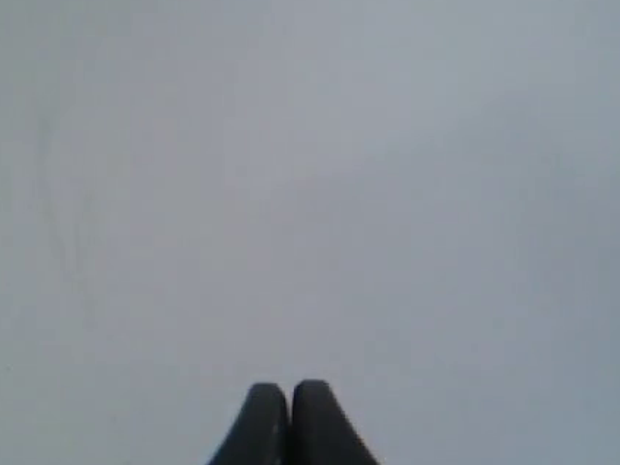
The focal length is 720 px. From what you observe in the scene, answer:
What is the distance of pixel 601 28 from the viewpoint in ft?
1.722

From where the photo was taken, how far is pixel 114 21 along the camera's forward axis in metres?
0.610

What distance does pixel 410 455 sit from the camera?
21.38 inches

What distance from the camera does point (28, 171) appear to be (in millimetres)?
624

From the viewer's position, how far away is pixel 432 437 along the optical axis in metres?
0.540

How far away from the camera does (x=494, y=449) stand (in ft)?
1.738

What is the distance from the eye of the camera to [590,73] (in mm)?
526

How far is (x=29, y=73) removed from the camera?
0.626 m
